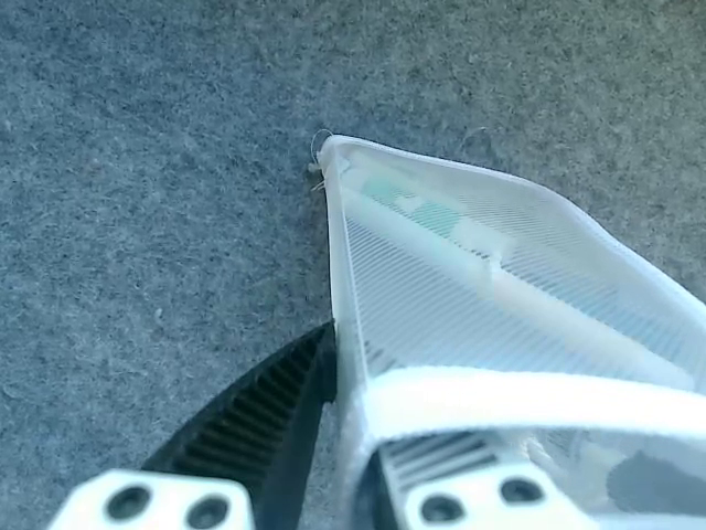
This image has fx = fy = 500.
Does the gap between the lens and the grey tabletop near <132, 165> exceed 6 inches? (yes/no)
Yes
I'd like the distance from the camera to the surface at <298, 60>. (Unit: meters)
Depth: 0.284 meters.
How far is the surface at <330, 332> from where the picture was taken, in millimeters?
Its depth is about 138 millimeters.
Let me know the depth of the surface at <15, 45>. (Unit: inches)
It's 10.1 inches away.
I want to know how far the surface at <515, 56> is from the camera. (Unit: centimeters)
It's about 31.1 centimeters away.
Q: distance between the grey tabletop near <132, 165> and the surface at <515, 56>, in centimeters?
Approximately 23.4 centimeters.
